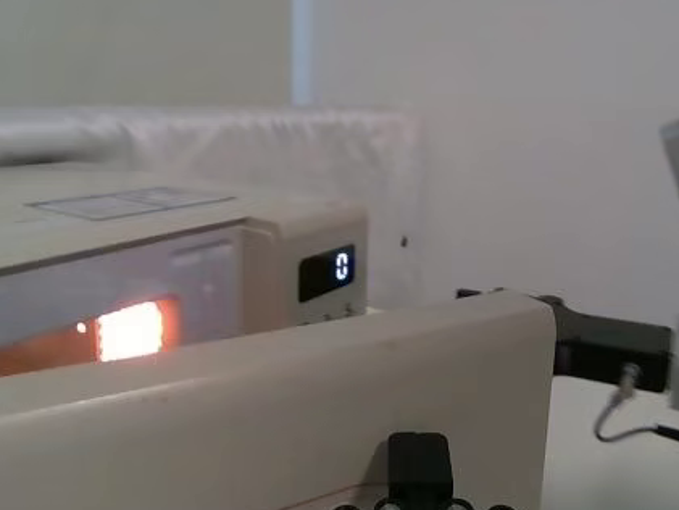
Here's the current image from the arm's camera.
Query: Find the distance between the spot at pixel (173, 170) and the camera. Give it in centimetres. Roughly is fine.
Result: Approximately 63 centimetres.
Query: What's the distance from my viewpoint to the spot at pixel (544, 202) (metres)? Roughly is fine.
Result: 0.93 metres or so.
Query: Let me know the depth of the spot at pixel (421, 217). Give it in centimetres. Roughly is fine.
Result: About 104 centimetres from the camera.
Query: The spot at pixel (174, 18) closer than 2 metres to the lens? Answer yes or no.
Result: Yes
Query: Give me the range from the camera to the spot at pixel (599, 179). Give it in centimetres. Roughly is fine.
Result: 88 centimetres, roughly.
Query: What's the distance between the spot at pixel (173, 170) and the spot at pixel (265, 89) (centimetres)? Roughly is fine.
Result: roughly 39 centimetres
